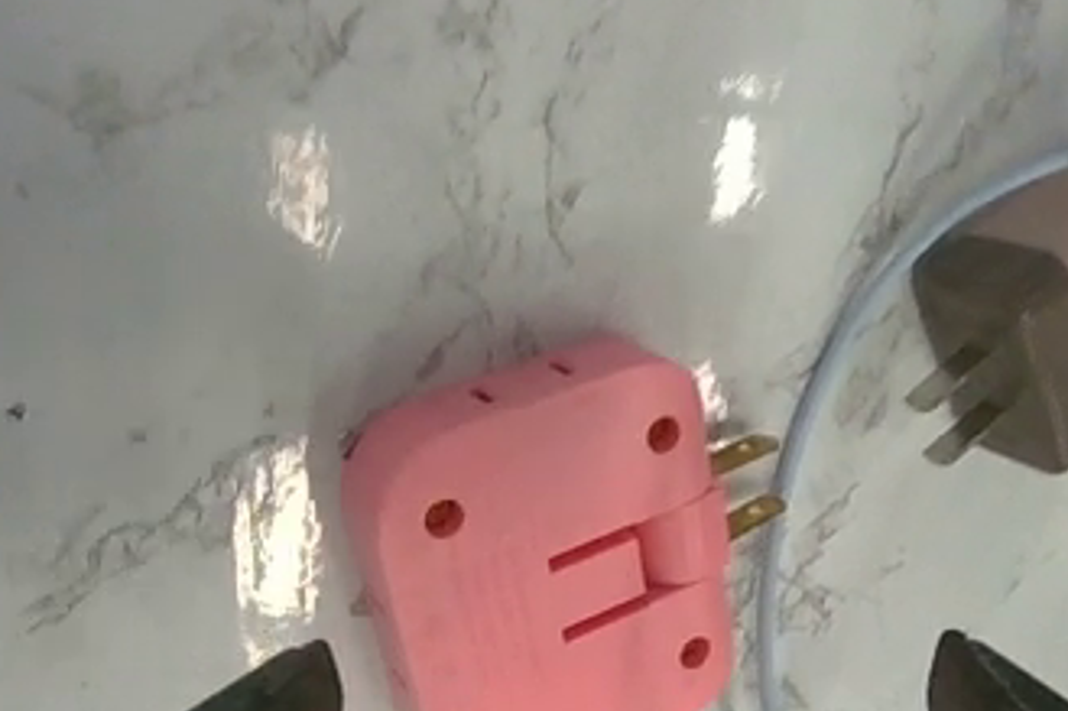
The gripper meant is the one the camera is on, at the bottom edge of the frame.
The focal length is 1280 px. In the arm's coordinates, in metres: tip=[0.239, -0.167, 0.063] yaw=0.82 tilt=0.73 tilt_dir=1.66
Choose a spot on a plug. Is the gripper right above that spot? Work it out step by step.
Plug: pixel (1063, 303)
Spot straight below the gripper: (488, 563)
Offset right in the image: about 0.100 m
Offset up in the image: about 0.029 m
Image right, in the arm's axes = (cos(yaw), sin(yaw)) = (cos(0.82), sin(0.82)) = (0.682, 0.731)
Image up, in the arm's axes = (-sin(yaw), cos(yaw)) = (-0.731, 0.682)
Move = offset right * image right + offset up * image up = 0.100 * (0.682, 0.731) + 0.029 * (-0.731, 0.682) = (0.047, 0.093) m
New position = tip + move = (0.239, -0.167) + (0.047, 0.093) = (0.286, -0.074) m
Length of the move = sqrt(0.047^2 + 0.093^2) = 0.104 m
Lined up (within 0.02 m)? 0.104 >= 0.02, so no
